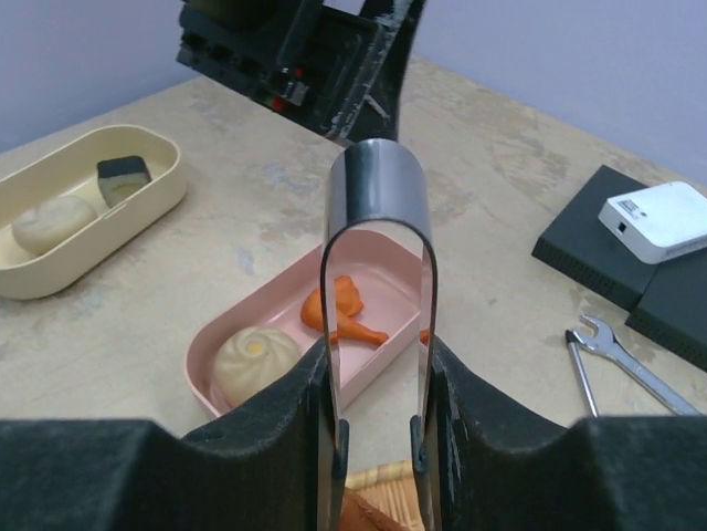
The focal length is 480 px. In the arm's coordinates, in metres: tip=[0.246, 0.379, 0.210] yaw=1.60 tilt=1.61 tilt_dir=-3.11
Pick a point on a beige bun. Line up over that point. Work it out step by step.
Beige bun: pixel (253, 363)
Where the gripper would land: below the image
Error right in the image ≈ -0.072 m
Error up in the image ≈ 0.093 m
Image right, in the arm's axes = (cos(yaw), sin(yaw)) = (cos(1.60), sin(1.60)) = (-0.029, 1.000)
Image up, in the arm's axes = (-sin(yaw), cos(yaw)) = (-1.000, -0.029)
Move = error right × image right + error up × image up = -0.072 × (-0.029, 1.000) + 0.093 × (-1.000, -0.029) = (-0.091, -0.075) m
Goal = tip + move = (0.246, 0.379) + (-0.091, -0.075) = (0.155, 0.304) m
Distance to move = √((-0.091)² + (-0.075)²) = 0.118 m
Lined up before moving (within 0.02 m)? 0.118 ≥ 0.02, so no
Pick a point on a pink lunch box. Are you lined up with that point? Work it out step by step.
Pink lunch box: pixel (201, 354)
Where the gripper would land: below the image
Error right in the image ≈ -0.110 m
Error up in the image ≈ 0.103 m
Image right, in the arm's axes = (cos(yaw), sin(yaw)) = (cos(1.60), sin(1.60)) = (-0.029, 1.000)
Image up, in the arm's axes = (-sin(yaw), cos(yaw)) = (-1.000, -0.029)
Move = error right × image right + error up × image up = -0.110 × (-0.029, 1.000) + 0.103 × (-1.000, -0.029) = (-0.100, -0.113) m
Goal = tip + move = (0.246, 0.379) + (-0.100, -0.113) = (0.146, 0.266) m
Distance to move = √((-0.100)² + (-0.113)²) = 0.151 m
Lined up (within 0.02 m)? 0.151 ≥ 0.02, so no
